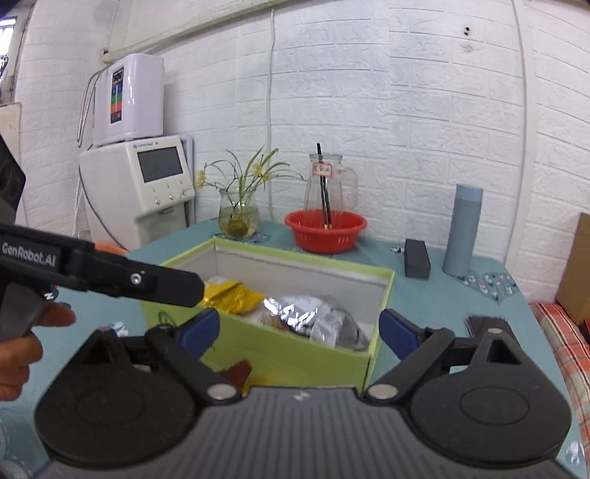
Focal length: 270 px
In this photo, does the spot at (330, 39) lie less than 50 in from the point the shot was taken from? Yes or no? -> yes
which one closer to camera, the spot at (450, 354) or the spot at (286, 40)? -> the spot at (450, 354)
how far is it the spot at (450, 354) to the spot at (330, 39)
I need it in inches. -> 29.5 in
